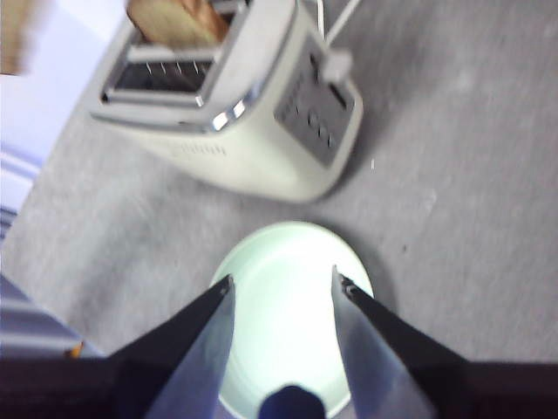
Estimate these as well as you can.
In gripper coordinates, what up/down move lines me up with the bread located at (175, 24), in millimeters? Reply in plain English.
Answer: The gripper's vertical error to the bread located at (175, 24), expressed in its own frame, is 99 millimeters up.
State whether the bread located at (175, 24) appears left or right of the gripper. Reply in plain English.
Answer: To grasp the bread located at (175, 24), the jaws have to slide left.
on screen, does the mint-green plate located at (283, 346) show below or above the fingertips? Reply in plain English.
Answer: The mint-green plate located at (283, 346) appears below the fingertips in the picture.
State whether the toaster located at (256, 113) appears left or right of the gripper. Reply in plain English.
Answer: To grasp the toaster located at (256, 113), the jaws have to slide left.
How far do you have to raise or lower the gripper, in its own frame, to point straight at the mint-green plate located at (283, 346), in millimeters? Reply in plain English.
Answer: The gripper's vertical error to the mint-green plate located at (283, 346), expressed in its own frame, is 198 millimeters down.
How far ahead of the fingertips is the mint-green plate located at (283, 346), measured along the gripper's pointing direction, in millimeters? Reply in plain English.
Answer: To be level with the mint-green plate located at (283, 346), the gripper must still advance 211 millimeters.
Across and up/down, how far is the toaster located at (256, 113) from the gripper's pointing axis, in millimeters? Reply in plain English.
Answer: Aligning the claw with the toaster located at (256, 113) in the gripper's own frame takes 23 millimeters left and 30 millimeters up.
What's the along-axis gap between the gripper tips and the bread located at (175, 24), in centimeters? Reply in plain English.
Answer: Moving straight along its axis, the tool tip reaches the level of the bread located at (175, 24) after 30.2 centimeters.
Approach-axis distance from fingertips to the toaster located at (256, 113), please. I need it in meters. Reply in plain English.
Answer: Only counting the approach direction, the toaster located at (256, 113) is forward of the fingertip plane by 0.208 meters.
